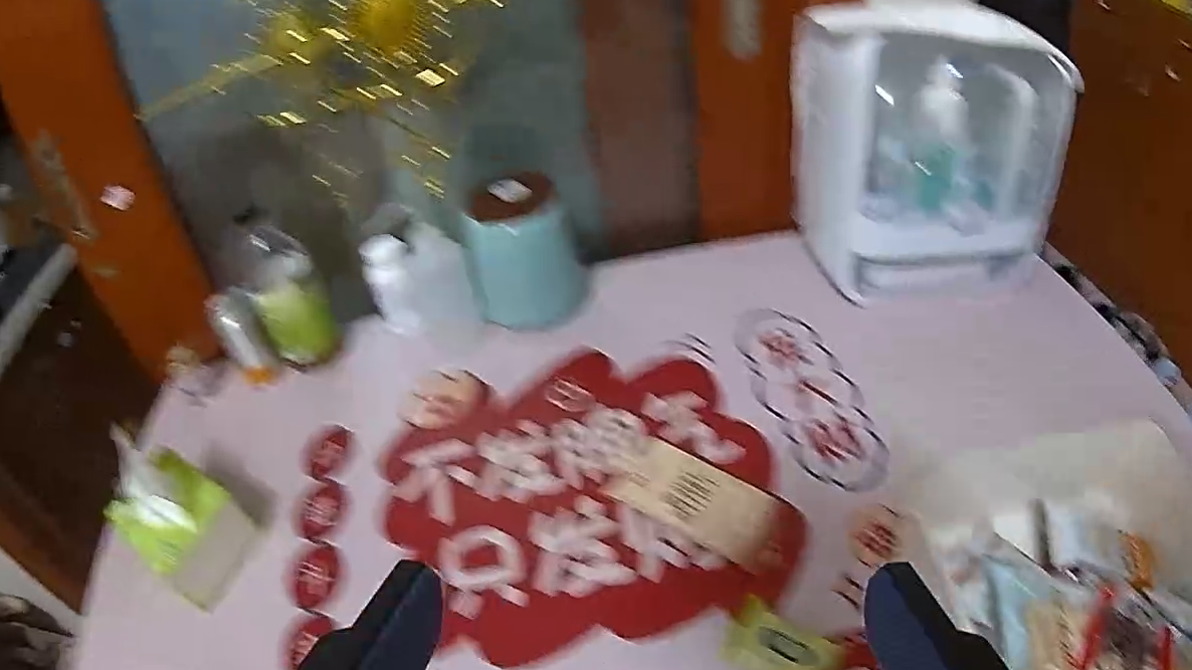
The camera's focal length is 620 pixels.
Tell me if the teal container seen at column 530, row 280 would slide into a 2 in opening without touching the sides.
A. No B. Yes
A
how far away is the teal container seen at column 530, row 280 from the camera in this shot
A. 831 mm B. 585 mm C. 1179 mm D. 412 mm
B
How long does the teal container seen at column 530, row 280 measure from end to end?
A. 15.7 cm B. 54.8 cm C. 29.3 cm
A
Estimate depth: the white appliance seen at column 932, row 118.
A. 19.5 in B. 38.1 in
A
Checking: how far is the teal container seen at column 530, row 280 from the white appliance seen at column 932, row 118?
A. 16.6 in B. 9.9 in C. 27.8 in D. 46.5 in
A
